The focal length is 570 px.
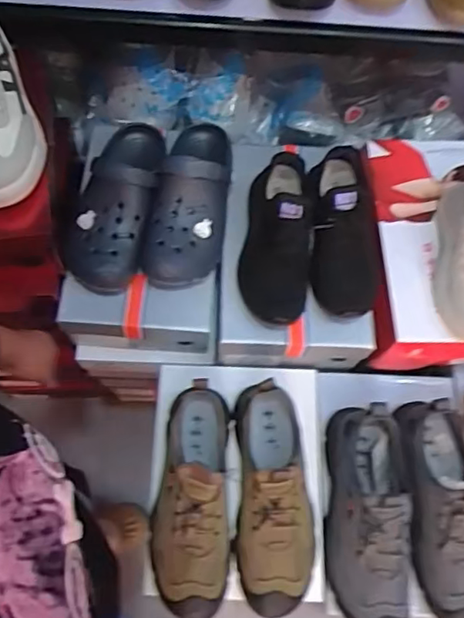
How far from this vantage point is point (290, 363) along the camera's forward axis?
83.5 centimetres

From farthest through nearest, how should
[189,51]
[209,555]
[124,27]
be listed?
[189,51]
[124,27]
[209,555]

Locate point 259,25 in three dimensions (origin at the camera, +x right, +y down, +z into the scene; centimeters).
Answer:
(3.7, -38.3, 75.6)

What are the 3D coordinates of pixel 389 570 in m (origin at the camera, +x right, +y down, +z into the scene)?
(0.187, 0.310, 0.708)

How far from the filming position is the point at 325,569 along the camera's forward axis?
0.744m

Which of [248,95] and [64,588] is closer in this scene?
[64,588]

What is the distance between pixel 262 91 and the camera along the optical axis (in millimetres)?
981

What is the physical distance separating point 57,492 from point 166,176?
508 millimetres

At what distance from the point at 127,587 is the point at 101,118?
90.7 centimetres

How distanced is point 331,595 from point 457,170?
0.605 meters

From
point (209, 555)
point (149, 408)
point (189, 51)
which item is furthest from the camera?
point (149, 408)

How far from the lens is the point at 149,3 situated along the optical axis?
75.0 centimetres

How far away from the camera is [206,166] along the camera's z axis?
2.425 ft

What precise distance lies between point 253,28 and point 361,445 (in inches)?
22.84

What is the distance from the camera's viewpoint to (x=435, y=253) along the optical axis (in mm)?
791

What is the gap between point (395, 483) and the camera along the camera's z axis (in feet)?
2.478

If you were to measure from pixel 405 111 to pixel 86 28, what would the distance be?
1.813 feet

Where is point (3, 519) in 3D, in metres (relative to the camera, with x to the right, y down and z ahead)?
(-0.110, 0.101, 0.279)

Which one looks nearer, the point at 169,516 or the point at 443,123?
the point at 169,516

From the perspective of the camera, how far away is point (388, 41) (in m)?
0.785

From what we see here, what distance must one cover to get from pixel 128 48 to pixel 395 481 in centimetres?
73.0

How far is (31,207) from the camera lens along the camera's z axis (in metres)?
0.663

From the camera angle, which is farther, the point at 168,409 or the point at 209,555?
the point at 168,409
